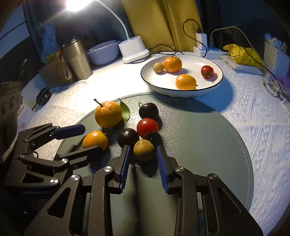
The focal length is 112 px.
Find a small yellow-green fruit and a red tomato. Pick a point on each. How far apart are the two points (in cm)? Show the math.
Small yellow-green fruit: at (144, 150), depth ~ 11.7 cm
Red tomato: at (148, 128), depth ~ 13.2 cm
Offset in the image plane ~ 2.3 cm
Depth offset = 13.2 - 11.7 = 1.5 cm
Straight-line distance = sqrt(offset in the image plane**2 + depth offset**2) = sqrt(2.3**2 + 1.5**2) = 2.7 cm
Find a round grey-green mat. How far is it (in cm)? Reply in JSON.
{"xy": [199, 145], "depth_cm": 12.5}
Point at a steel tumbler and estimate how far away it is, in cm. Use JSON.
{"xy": [76, 60], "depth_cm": 29.2}
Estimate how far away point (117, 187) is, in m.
0.06
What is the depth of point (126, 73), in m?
0.31
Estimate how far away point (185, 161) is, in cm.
11.7
